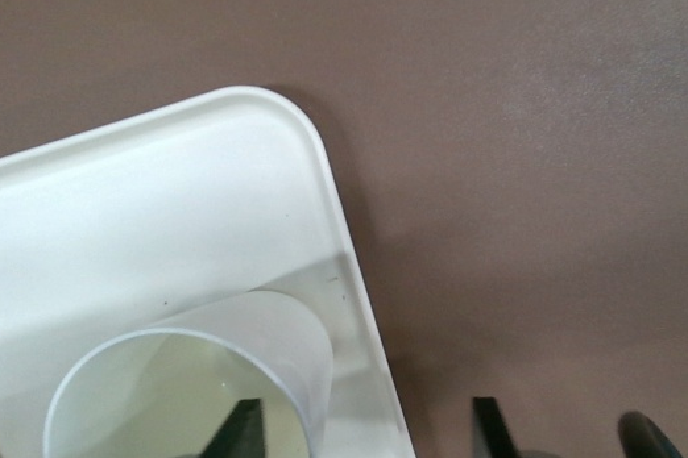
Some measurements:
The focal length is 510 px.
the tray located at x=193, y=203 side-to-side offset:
3 inches to the left.
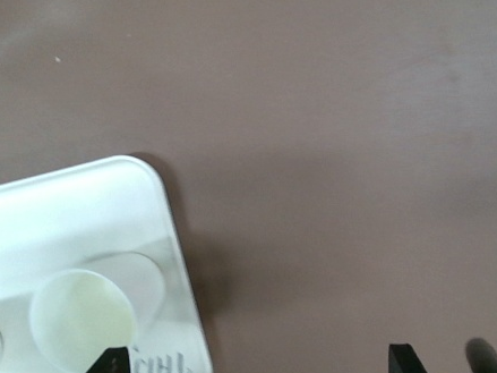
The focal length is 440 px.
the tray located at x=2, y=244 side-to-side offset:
9 inches to the left.
